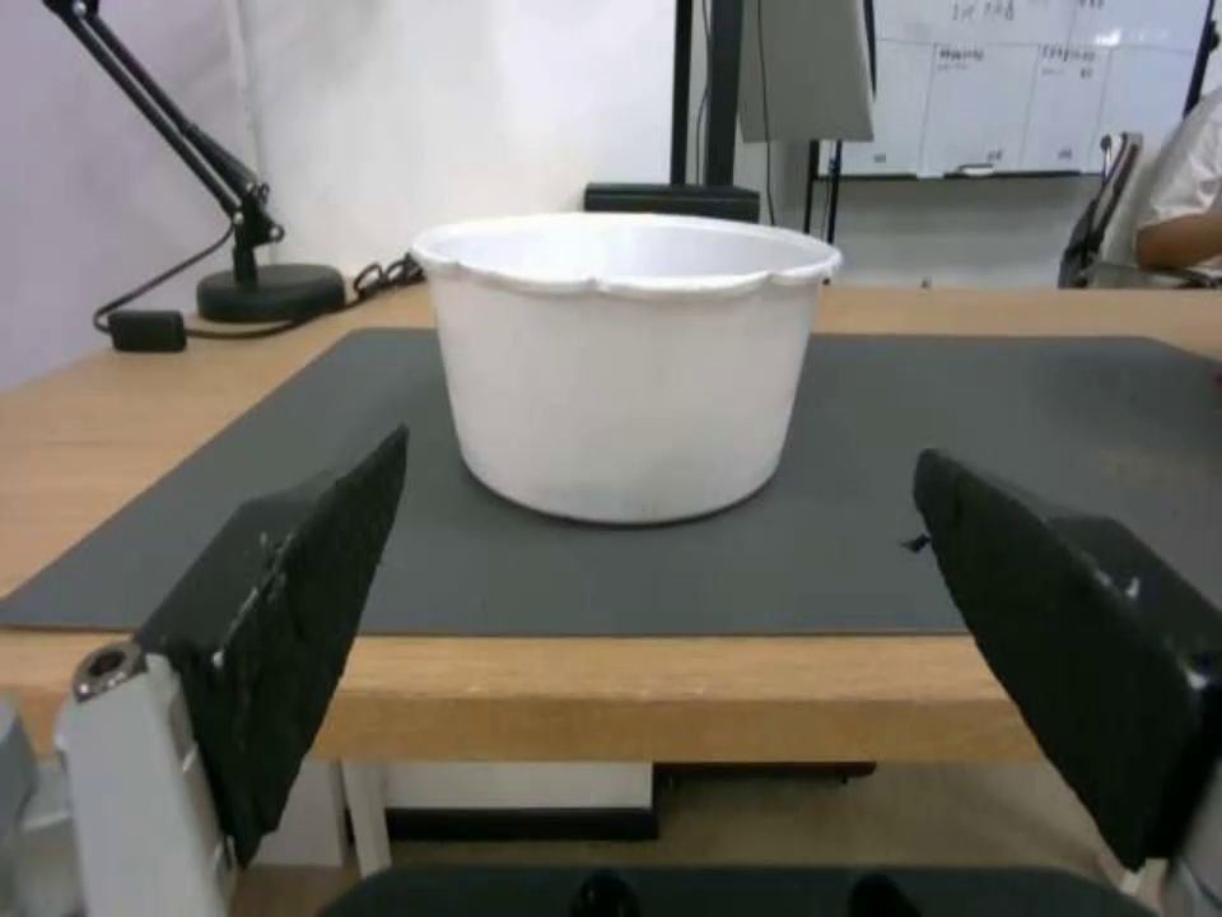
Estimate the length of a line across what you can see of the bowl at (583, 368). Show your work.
Physical span ≈ 18.5 cm
Edge pixels: (443, 365), (801, 373)
Span in the image = √((801 − 443)² + (373 − 365)²) = 358 px
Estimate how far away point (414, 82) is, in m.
0.792
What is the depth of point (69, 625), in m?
0.245
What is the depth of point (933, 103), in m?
2.691
